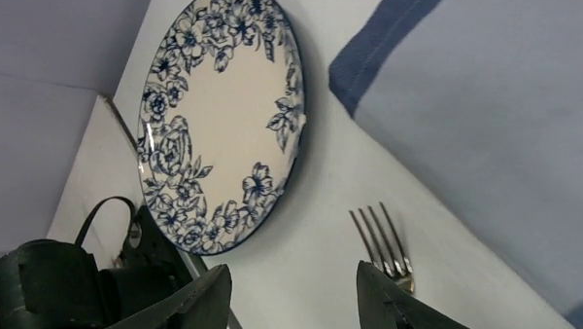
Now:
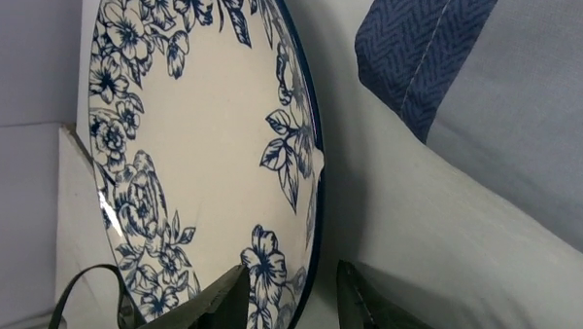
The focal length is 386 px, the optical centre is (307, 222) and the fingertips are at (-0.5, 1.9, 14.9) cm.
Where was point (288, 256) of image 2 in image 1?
[274, 178]
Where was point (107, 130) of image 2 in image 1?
[155, 99]
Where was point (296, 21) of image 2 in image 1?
[301, 54]
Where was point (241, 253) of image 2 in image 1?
[243, 180]
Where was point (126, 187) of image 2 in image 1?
[160, 139]
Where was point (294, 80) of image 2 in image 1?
[296, 81]
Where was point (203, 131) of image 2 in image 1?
[231, 106]
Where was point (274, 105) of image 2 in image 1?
[281, 95]
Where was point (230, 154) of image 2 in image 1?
[248, 121]
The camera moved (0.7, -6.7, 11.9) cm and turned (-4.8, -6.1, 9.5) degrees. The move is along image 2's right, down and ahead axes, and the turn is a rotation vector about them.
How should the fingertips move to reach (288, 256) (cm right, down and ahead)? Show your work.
Match in image 1: (274, 178)
Lens distortion: small
Without the rotation = (274, 178) rotated by (4.8, 6.1, -9.5) degrees = (305, 148)
Parallax in y = 148 − 256 = -108 px
Pixels from centre = 148 − 222 = -74 px
Depth = (focal length × move down − pixels from centre × move ahead) / parallax = (386 × (-6.7) − (-74) × 11.9) / (-108) = (-2586.2 − (-880.6)) / (-108) = -1705.6 / (-108) = 15.8 cm
Right of the camera = (x − centre x) × depth / focal length = (288 − 307) × 15.8 / 386 = -0.8 cm
Down from the camera = (y − centre y) × depth / focal length = (256 − 222) × 15.8 / 386 = 1.4 cm
From the fingertips = (right, down, depth) − fingertips = (-0.8, 1.4, 15.8) − (-0.5, 1.9, 14.9) = (-0.3, -0.5, 0.9) cm
Is that point where the fingertips would close? maybe
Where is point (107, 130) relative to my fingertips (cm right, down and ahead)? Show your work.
Match in image 1: (155, 99)
Lens distortion: small
Without the rotation = (155, 99) rotated by (4.8, 6.1, -9.5) degrees = (177, 91)
Parallax in x = 177 − 107 = 70 px
Pixels from centre = 177 − 307 = -130 px
Depth = (focal length × move right − pixels from centre × move ahead) / parallax = (386 × 0.7 − (-130) × 11.9) / 70 = (270.2 − (-1547)) / 70 = 1817.2 / 70 = 26.0 cm
Right of the camera ≈ -13.6 cm
Down from the camera ≈ -6.3 cm
From the fingertips = (right, down, depth) − fingertips = (-13.6, -6.3, 26.0) − (-0.5, 1.9, 14.9) = (-13.1, -8.2, 11.1) cm
Is that point where the fingertips would close? no
